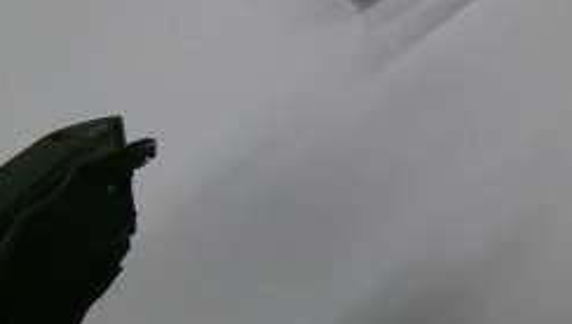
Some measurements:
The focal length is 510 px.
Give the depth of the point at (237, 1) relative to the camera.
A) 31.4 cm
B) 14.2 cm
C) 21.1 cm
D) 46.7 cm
C
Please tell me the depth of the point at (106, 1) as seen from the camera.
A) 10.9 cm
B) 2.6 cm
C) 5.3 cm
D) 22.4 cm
D
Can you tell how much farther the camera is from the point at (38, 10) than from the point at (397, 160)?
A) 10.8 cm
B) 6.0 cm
B
